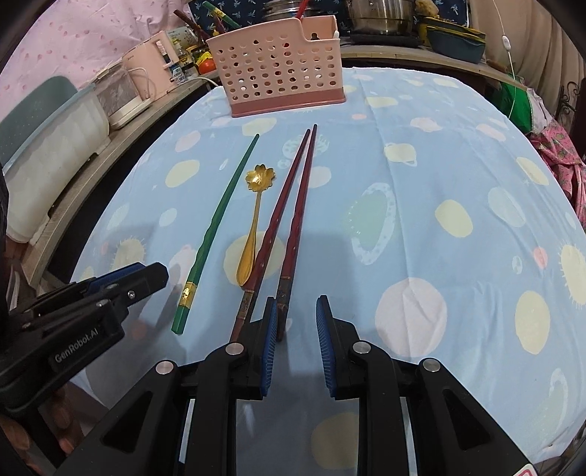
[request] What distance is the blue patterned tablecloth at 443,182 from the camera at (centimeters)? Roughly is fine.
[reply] 17 cm.
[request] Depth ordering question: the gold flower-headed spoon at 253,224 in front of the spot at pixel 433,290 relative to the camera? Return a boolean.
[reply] False
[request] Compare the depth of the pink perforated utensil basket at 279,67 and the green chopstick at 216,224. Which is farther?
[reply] The pink perforated utensil basket.
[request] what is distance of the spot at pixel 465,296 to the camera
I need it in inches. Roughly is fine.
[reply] 4 in.
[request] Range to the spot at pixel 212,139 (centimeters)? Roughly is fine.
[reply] 30 cm.
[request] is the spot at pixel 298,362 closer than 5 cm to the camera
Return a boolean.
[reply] False
